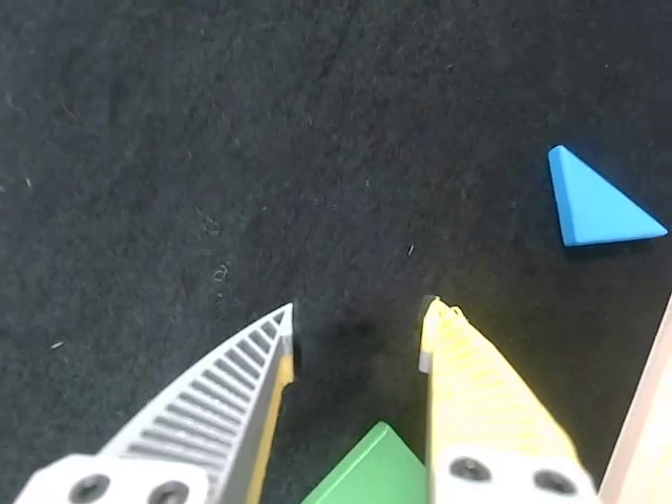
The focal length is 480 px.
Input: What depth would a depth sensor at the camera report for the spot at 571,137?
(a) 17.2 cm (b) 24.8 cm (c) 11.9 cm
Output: a
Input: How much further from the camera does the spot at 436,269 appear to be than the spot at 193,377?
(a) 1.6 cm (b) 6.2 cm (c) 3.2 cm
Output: b
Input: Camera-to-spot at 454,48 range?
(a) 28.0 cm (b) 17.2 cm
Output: b
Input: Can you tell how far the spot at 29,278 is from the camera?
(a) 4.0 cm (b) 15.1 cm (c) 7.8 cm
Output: b
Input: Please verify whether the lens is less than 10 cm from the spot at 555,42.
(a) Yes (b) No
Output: b
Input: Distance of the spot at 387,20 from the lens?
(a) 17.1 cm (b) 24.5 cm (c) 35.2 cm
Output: a
